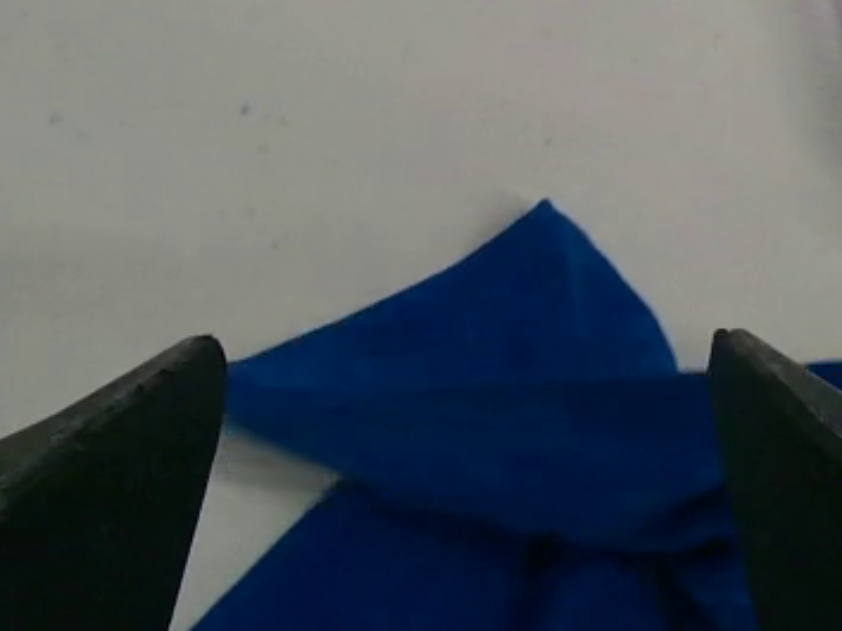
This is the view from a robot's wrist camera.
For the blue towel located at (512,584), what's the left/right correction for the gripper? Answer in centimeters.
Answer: Approximately 0.6 centimetres to the right.
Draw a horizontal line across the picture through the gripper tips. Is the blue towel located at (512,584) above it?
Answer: No.
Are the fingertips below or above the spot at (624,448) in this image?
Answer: In the image, the fingertips are above the spot at (624,448).
